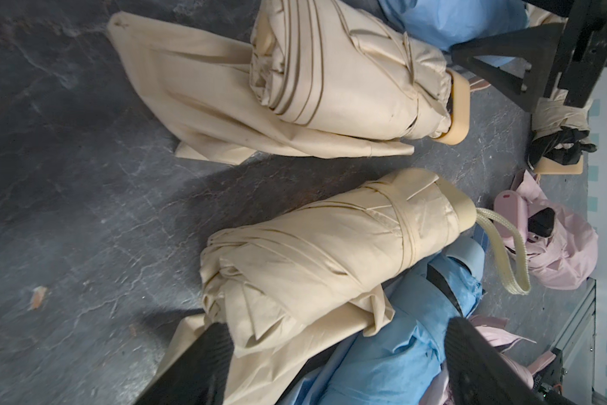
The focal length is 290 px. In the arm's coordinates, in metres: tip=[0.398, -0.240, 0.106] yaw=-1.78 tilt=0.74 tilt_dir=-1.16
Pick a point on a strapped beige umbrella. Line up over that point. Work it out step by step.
Strapped beige umbrella: pixel (332, 86)
Spot straight below the gripper: (284, 297)
Offset right in the picture ≈ 0.026 m
Offset up in the picture ≈ 0.087 m
Picture right, in the arm's axes = (cos(yaw), sin(yaw)) = (cos(-1.78), sin(-1.78)) = (-0.208, -0.978)
Picture up, in the arm's axes = (-sin(yaw), cos(yaw)) = (0.978, -0.208)
Move = offset right * picture right + offset up * picture up = 0.026 * (-0.208, -0.978) + 0.087 * (0.978, -0.208) = (0.080, -0.044) m
Target = tip + move = (0.398, -0.240) + (0.080, -0.044) = (0.478, -0.284) m
Distance to move = sqrt(0.080^2 + (-0.044)^2) = 0.091 m
Lined up before the move (within 0.02 m)? 0.091 >= 0.02, so no
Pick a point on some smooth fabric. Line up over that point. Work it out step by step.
Smooth fabric: pixel (295, 272)
Spot straight below the gripper: (284, 297)
Offset right in the picture ≈ 0.006 m
Offset up in the picture ≈ 0.009 m
Picture right, in the arm's axes = (cos(yaw), sin(yaw)) = (cos(-1.78), sin(-1.78)) = (-0.208, -0.978)
Picture up, in the arm's axes = (-sin(yaw), cos(yaw)) = (0.978, -0.208)
Move = offset right * picture right + offset up * picture up = 0.006 * (-0.208, -0.978) + 0.009 * (0.978, -0.208) = (0.008, -0.008) m
Target = tip + move = (0.398, -0.240) + (0.008, -0.008) = (0.406, -0.248) m
Distance to move = sqrt(0.008^2 + (-0.008)^2) = 0.011 m
Lined up before the move (within 0.02 m)? 0.011 < 0.02, so yes
